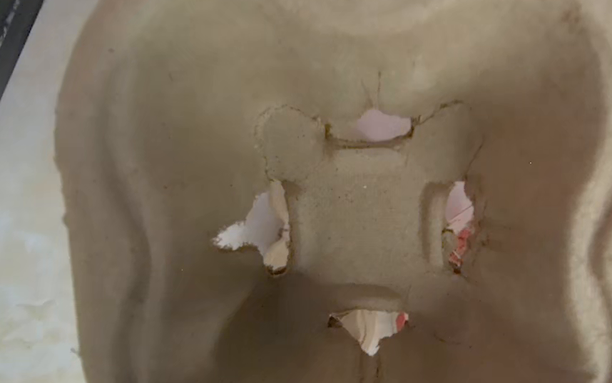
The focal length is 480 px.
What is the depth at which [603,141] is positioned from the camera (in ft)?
0.26

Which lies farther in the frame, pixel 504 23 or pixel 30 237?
pixel 30 237

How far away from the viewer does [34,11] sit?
523 millimetres

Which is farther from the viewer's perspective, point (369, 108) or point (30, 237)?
point (30, 237)

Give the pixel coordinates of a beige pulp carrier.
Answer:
(359, 228)

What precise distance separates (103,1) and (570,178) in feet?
0.29

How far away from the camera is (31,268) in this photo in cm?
44.3

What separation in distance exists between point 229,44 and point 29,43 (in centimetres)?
48.6

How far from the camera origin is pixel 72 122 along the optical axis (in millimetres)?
90

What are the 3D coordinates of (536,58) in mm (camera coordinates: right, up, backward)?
(45, 23, -91)

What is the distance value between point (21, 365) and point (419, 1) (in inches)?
17.69

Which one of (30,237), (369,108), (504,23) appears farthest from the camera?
(30,237)

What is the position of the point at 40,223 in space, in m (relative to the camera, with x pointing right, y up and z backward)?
(-0.230, -0.030, -0.456)

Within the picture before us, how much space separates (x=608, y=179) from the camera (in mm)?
80

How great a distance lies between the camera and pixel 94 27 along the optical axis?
89mm

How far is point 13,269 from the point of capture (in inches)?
17.34

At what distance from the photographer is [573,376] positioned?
0.279 feet

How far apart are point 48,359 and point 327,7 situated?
16.95 inches
